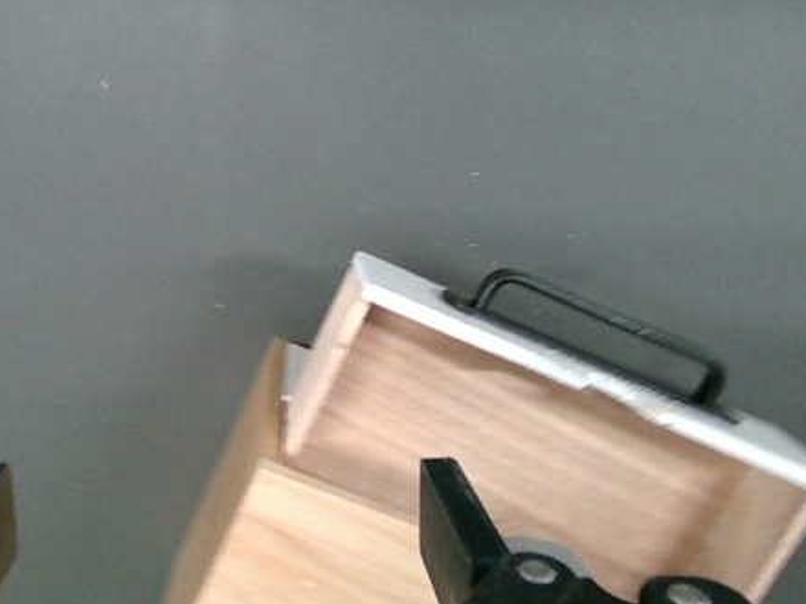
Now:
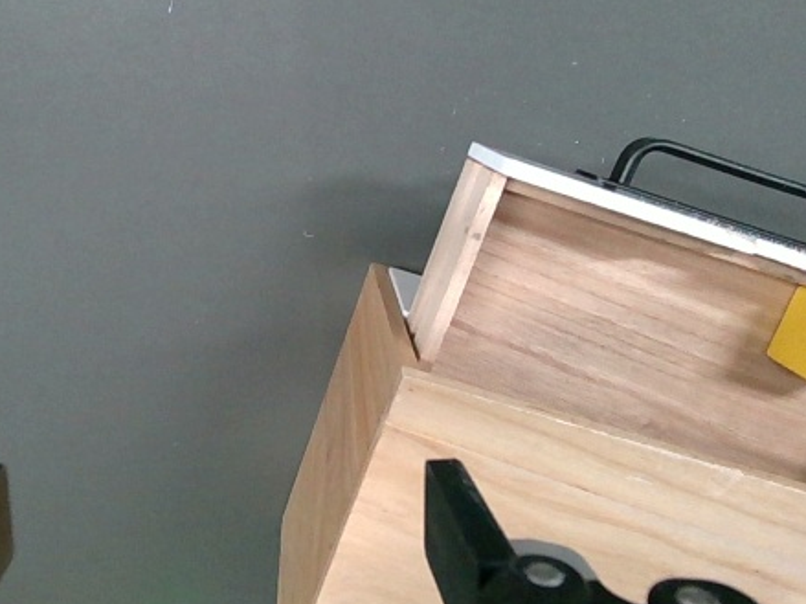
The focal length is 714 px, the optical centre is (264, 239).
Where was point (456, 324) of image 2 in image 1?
[329, 413]
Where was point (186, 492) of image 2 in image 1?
[85, 533]
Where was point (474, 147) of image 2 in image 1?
[358, 257]
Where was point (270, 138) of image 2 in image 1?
[189, 213]
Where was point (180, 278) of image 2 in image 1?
[95, 333]
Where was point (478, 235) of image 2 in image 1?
[344, 345]
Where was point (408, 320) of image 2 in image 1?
[285, 406]
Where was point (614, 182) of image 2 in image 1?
[470, 308]
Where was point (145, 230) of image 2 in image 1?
[66, 285]
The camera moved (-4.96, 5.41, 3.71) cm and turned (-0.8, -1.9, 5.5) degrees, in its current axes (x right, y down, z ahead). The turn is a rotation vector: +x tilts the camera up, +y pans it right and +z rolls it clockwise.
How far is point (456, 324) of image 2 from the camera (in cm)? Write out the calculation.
Match in image 1: (329, 413)
Lens distortion: small
With the camera's turn undone = (329, 413) rotated by (0.8, 1.9, -5.5) degrees = (369, 395)
Disparity in x = 369 - 456 = -87 px
Pixels from centre = 369 - 264 = 105 px
Depth = (focal length × move right - pixels from centre × move ahead) / disparity = (714 × (-4.96) - 105 × 3.71) / (-87) = (-3541.44 - 389.55) / (-87) = -3930.99 / (-87) = 45.2 cm
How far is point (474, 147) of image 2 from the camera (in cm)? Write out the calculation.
Match in image 1: (358, 257)
Lens distortion: small
With the camera's turn undone = (358, 257) rotated by (0.8, 1.9, -5.5) degrees = (383, 237)
Disparity in x = 383 - 474 = -91 px
Pixels from centre = 383 - 264 = 119 px
Depth = (focal length × move right - pixels from centre × move ahead) / disparity = (714 × (-4.96) - 119 × 3.71) / (-91) = (-3541.44 - 441.49) / (-91) = -3982.93 / (-91) = 43.8 cm
